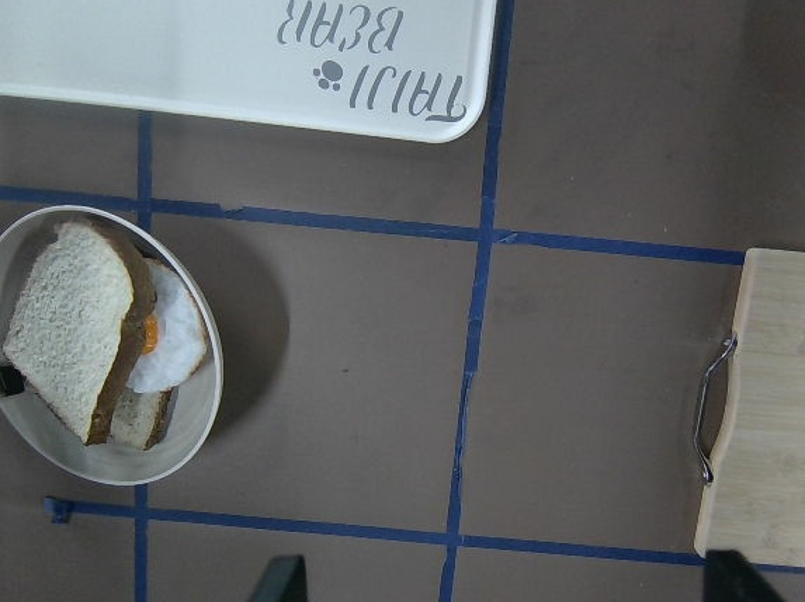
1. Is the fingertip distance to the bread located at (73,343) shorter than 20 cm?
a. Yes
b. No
b
